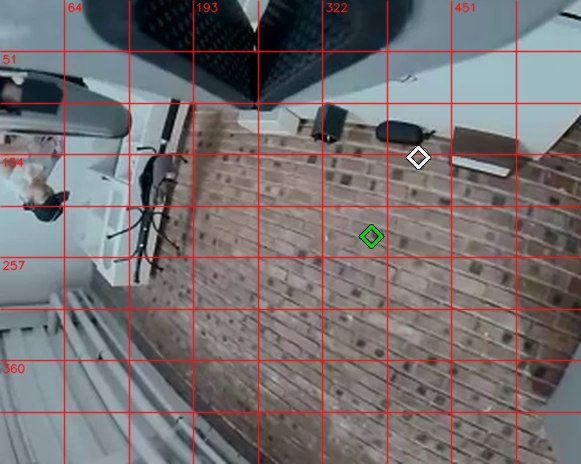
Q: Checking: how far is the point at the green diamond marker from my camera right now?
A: 1.028 metres
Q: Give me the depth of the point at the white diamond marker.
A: 0.949 metres
